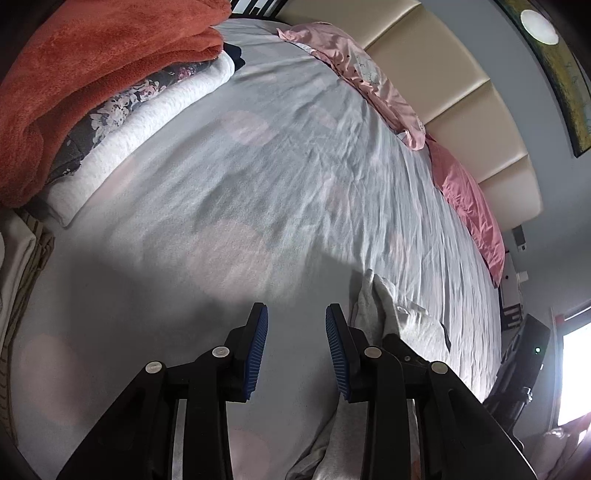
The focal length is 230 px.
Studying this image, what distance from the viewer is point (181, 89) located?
17.6 cm

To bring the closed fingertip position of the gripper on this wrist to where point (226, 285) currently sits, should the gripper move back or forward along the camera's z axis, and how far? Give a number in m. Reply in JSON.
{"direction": "forward", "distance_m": 0.043}

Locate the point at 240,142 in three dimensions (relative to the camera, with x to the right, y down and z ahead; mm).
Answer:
(-65, -125, 238)

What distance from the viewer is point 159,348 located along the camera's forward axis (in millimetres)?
126

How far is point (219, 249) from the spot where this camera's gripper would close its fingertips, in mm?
88

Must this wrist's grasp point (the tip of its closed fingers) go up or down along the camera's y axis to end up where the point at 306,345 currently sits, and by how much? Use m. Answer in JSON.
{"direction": "down", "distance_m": 0.051}

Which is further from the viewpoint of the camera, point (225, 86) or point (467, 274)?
point (467, 274)

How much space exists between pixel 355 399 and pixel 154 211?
0.19m

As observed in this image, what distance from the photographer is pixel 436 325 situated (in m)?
0.27

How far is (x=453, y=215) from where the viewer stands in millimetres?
666

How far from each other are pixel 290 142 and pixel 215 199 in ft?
0.51

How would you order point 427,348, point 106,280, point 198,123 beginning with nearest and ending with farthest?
point 106,280 < point 198,123 < point 427,348

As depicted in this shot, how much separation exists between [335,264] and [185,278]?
158mm

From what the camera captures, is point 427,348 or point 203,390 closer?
point 203,390

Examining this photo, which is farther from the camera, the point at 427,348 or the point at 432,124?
the point at 432,124

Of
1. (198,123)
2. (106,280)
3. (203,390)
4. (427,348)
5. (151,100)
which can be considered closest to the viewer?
(203,390)

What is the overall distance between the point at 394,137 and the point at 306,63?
344 mm

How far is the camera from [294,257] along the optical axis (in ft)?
0.73

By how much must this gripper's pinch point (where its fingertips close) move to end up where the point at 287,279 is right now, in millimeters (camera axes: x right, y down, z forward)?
(-8, -8, 77)

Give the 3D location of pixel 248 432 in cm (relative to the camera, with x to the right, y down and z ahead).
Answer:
(-3.7, 14.3, 13.2)

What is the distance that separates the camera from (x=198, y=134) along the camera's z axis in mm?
209

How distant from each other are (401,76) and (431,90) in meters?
0.16

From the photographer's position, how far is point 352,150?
37.9 centimetres

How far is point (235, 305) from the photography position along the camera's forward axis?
171 mm

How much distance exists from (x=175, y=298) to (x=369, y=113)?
66.2cm

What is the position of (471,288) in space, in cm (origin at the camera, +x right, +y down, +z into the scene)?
(55.1, 12.2, 54.5)

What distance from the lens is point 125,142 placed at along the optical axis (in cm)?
13.4
